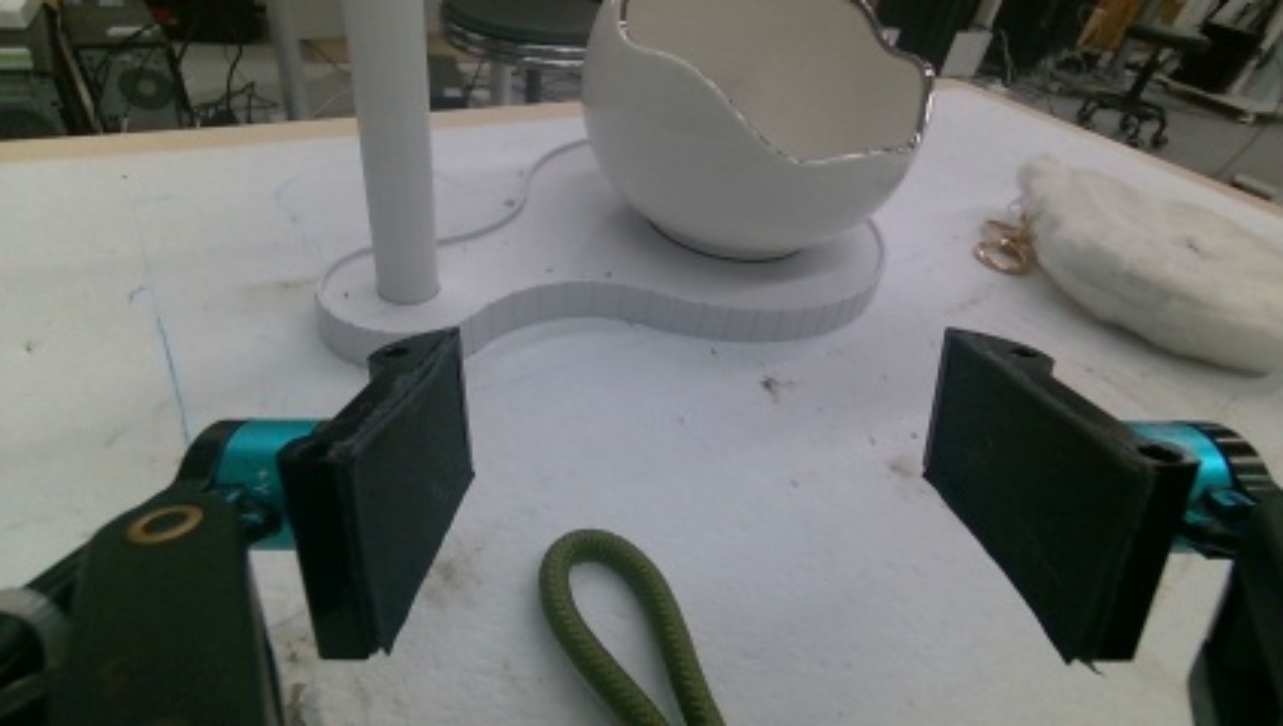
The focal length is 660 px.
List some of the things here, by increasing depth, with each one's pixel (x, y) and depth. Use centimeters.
- green rope loop: [594, 663]; 14.1 cm
- white ceramic bowl: [736, 128]; 21.4 cm
- white stand: [573, 264]; 25.5 cm
- white fluffy pouch: [1187, 279]; 28.6 cm
- black stool: [1133, 107]; 326.3 cm

